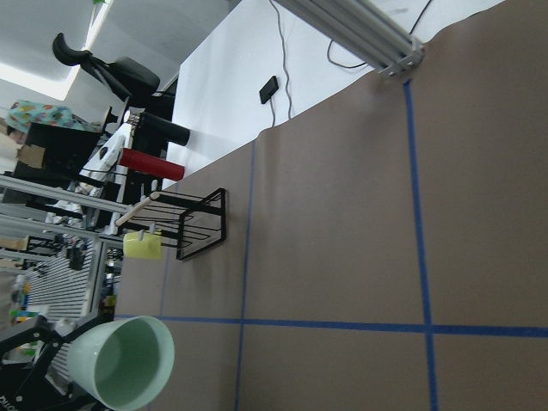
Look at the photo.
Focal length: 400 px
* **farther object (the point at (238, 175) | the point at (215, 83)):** the point at (215, 83)
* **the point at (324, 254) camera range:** 639 mm
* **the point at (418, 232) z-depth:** 513 mm
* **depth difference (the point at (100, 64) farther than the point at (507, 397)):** 2217 mm
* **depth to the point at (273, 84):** 1071 mm
